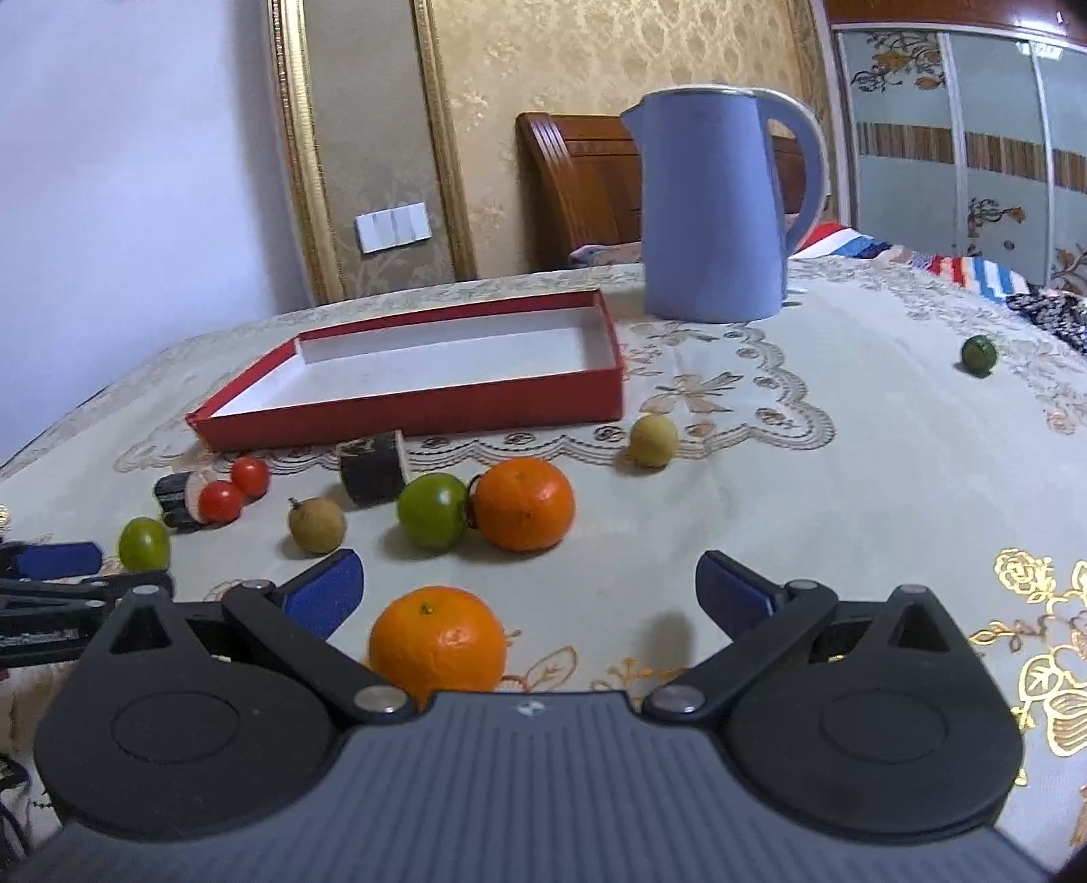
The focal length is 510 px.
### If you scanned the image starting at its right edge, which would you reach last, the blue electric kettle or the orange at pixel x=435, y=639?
the orange

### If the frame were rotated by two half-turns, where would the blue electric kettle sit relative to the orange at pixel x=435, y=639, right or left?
right

